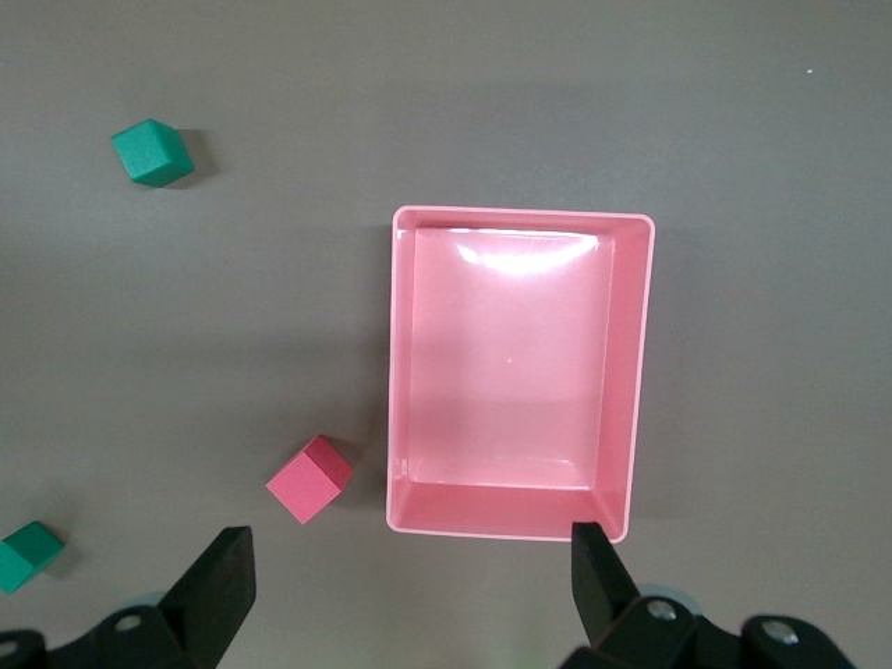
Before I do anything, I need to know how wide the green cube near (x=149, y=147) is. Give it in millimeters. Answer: 66 mm.
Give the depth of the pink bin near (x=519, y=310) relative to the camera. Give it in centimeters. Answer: 60.2 cm.
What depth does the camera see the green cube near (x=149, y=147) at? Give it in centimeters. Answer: 54.4 cm.
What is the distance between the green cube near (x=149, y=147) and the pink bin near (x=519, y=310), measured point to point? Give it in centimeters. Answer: 42.0 cm.
